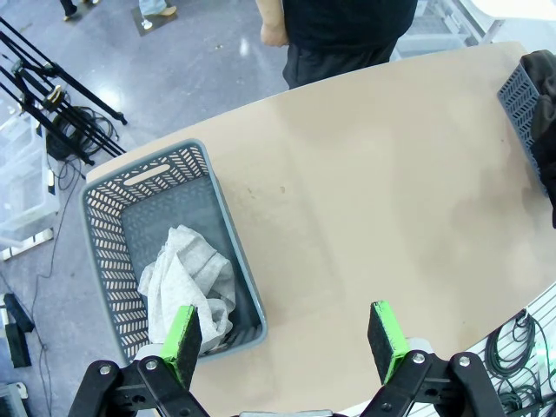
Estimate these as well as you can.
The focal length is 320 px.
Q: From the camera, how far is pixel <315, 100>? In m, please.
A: Around 0.589 meters.
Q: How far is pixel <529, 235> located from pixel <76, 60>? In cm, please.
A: I'd say 262.0 centimeters.
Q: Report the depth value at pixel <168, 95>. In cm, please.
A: That's 162.1 centimeters.
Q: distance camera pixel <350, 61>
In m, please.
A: 0.743 meters or so.
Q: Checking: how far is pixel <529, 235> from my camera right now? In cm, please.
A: I'd estimate 50.6 centimeters.
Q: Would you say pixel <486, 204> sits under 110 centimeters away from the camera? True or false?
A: True
